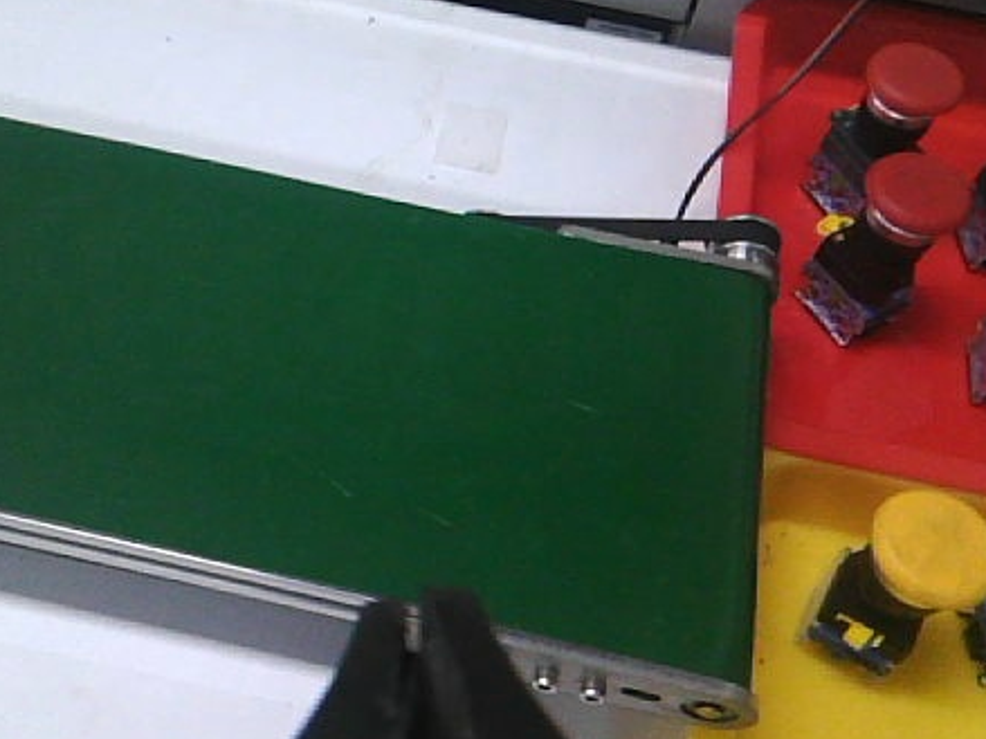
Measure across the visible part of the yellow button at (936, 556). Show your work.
Real span ~ 3.5 cm
Endpoints: (936, 493), (936, 607)
Apparent span = 607 - 493 = 114 px
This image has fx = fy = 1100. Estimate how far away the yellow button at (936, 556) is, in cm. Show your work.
Depth = focal length * real span / apparent span = 1100 * 3.5 / 114 = 33.8 cm
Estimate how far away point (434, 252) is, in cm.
38.7
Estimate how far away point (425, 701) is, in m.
0.09
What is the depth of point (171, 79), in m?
0.52
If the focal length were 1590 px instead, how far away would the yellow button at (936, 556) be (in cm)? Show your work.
Depth = focal length * real span / apparent span = 1590 * 3.5 / 114 = 48.8 cm
